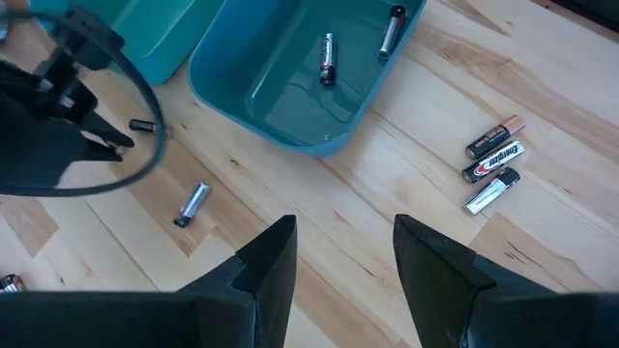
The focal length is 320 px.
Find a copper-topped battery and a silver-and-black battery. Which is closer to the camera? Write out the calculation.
Copper-topped battery: at (501, 131), depth ≈ 26.1 cm
Silver-and-black battery: at (190, 208), depth ≈ 31.7 cm
Comparison: 26.1 < 31.7
Closer: copper-topped battery
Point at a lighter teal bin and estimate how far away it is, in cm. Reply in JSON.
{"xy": [170, 33], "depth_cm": 31.5}
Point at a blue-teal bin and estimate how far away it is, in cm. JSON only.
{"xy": [254, 63], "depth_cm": 32.0}
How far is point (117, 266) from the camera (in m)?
0.33
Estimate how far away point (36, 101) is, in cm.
21.1
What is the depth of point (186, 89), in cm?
35.2
